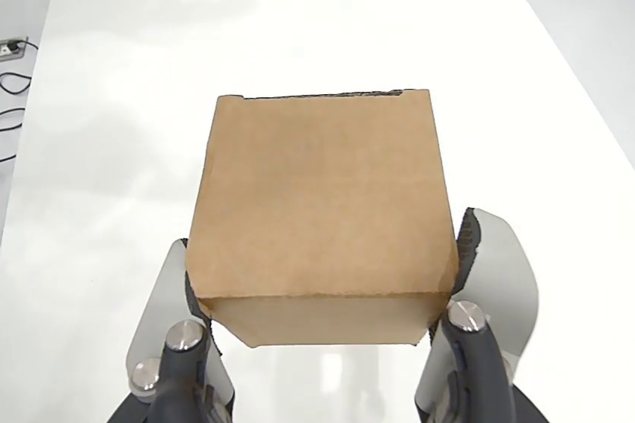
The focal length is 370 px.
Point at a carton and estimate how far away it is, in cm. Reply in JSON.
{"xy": [321, 193], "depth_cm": 11.2}
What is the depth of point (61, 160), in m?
0.325
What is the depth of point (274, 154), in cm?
12.0
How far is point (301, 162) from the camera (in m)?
0.118
